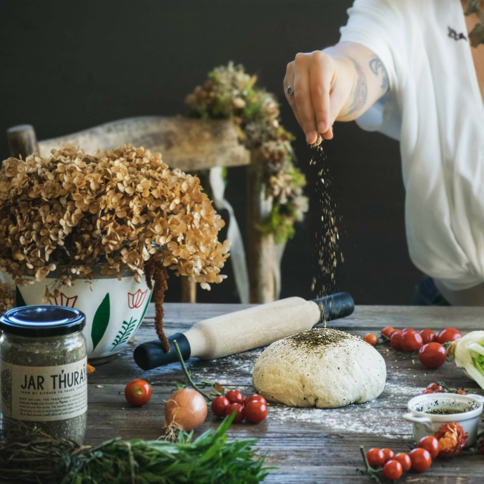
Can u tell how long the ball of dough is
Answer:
Roughly 14.3 centimeters.
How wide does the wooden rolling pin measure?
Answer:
Looks like 4.7 centimeters.
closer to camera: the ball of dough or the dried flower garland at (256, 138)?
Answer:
The ball of dough is closer to the camera.
